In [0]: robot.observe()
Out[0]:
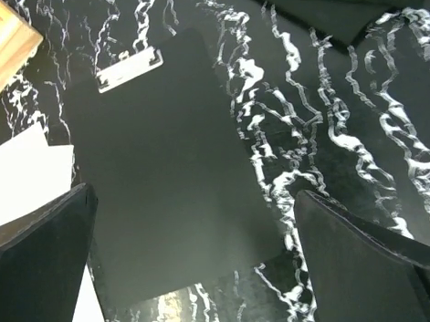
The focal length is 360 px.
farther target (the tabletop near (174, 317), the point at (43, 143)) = The point at (43, 143)
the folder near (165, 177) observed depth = 0.442 meters
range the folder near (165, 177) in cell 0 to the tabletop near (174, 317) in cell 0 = 0.163 meters
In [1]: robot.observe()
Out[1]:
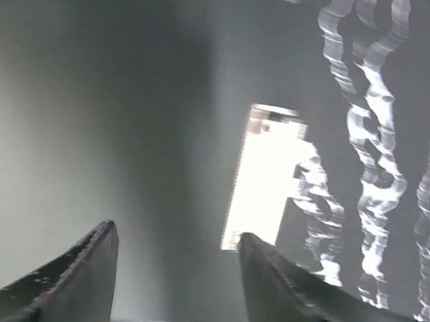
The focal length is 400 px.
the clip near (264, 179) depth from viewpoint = 0.266 meters
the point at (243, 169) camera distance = 0.261 meters
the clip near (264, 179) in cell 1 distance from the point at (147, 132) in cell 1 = 0.082 meters
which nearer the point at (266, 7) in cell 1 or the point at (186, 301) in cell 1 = The point at (266, 7) in cell 1
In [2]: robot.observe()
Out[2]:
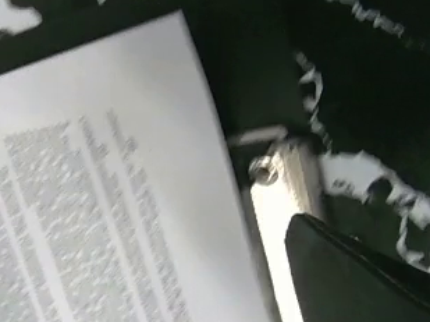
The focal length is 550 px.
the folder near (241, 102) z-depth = 0.194 meters
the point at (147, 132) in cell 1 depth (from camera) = 0.241 meters
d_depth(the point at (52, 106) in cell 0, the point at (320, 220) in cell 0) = 0.383 meters
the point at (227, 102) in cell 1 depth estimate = 0.247 meters
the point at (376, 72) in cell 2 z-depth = 0.179 meters
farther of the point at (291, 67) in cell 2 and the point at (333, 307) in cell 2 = The point at (291, 67) in cell 2
